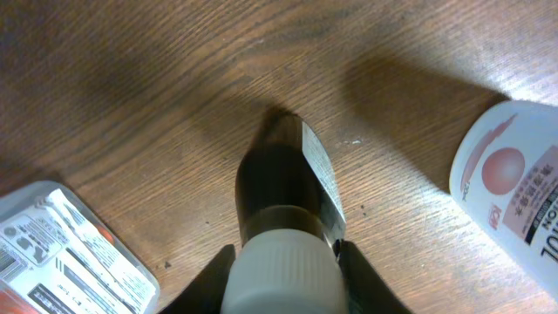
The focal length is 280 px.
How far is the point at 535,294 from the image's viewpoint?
0.188 m

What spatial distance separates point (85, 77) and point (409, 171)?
189 millimetres

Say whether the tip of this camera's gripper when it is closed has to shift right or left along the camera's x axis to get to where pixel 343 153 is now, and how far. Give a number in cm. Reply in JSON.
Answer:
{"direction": "right", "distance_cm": 3.8}

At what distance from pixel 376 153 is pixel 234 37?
0.323 ft

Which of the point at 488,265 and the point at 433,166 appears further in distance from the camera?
the point at 488,265

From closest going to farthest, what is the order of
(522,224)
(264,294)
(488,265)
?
(264,294)
(522,224)
(488,265)

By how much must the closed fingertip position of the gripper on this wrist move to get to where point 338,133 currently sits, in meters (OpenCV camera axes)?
(0.035, -0.048, 0.062)

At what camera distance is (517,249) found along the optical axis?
0.111 metres

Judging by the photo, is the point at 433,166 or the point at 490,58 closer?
the point at 490,58

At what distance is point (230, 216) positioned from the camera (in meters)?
0.181

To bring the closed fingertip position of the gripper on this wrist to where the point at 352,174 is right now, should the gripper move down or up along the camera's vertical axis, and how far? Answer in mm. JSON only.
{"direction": "up", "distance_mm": 24}

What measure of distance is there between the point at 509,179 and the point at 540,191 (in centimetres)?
1.4

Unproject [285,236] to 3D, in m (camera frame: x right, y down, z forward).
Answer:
(0.002, 0.021, 0.075)

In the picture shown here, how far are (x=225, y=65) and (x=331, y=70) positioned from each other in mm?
55

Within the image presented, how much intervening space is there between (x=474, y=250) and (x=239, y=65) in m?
0.184

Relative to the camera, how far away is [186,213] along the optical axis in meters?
0.183

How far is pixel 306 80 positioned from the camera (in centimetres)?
14.8

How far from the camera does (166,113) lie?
15.9 centimetres

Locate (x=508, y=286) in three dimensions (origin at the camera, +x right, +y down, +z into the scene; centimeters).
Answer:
(15.5, 8.7, 18.7)

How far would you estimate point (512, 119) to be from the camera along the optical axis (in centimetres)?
12.7

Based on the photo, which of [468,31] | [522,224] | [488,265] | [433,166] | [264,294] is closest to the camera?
[264,294]

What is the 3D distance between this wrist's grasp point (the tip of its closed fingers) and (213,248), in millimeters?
110

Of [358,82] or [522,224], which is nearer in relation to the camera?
[522,224]

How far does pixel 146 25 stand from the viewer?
0.469 ft

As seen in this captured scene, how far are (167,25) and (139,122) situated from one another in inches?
2.21

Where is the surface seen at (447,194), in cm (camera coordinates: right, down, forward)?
(10.1, 2.3, 16.6)

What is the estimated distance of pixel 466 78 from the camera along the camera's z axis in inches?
5.59
